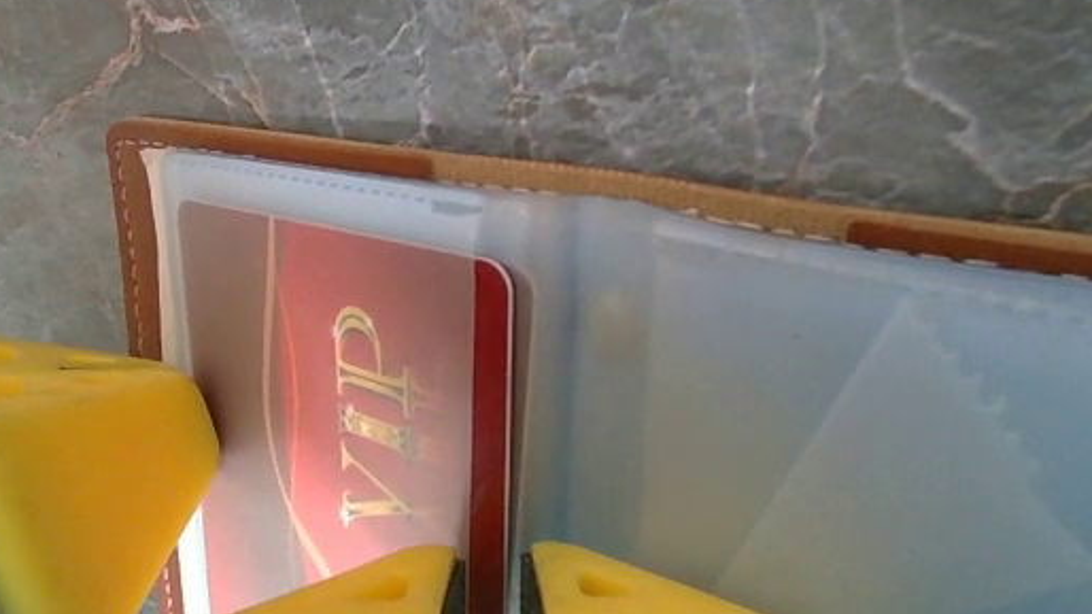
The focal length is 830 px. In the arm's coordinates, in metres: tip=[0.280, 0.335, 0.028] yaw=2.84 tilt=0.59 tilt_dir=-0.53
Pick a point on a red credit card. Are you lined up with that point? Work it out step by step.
Red credit card: at (323, 381)
Going straight down, the gripper lands at: (510, 563)
Error right in the image ≈ -0.028 m
Error up in the image ≈ 0.016 m
Image right, in the arm's axes = (cos(yaw), sin(yaw)) = (cos(2.84), sin(2.84)) = (-0.955, 0.297)
Image up, in the arm's axes = (-sin(yaw), cos(yaw)) = (-0.297, -0.955)
Move = error right * image right + error up * image up = -0.028 * (-0.955, 0.297) + 0.016 * (-0.297, -0.955) = (0.022, -0.024) m
New position = tip + move = (0.280, 0.335) + (0.022, -0.024) = (0.302, 0.311) m
Distance to move = sqrt(0.022^2 + (-0.024)^2) = 0.033 m
Lined up (within 0.02 m)? 0.033 >= 0.02, so no
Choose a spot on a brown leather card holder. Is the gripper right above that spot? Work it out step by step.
Brown leather card holder: at (132, 243)
Going straight down, the gripper lands at: (510, 563)
Error right in the image ≈ -0.069 m
Error up in the image ≈ 0.027 m
Image right, in the arm's axes = (cos(yaw), sin(yaw)) = (cos(2.84), sin(2.84)) = (-0.955, 0.297)
Image up, in the arm's axes = (-sin(yaw), cos(yaw)) = (-0.297, -0.955)
Move = error right * image right + error up * image up = -0.069 * (-0.955, 0.297) + 0.027 * (-0.297, -0.955) = (0.058, -0.046) m
New position = tip + move = (0.280, 0.335) + (0.058, -0.046) = (0.338, 0.289) m
Distance to move = sqrt(0.058^2 + (-0.046)^2) = 0.074 m
Lined up (within 0.02 m)? 0.074 >= 0.02, so no
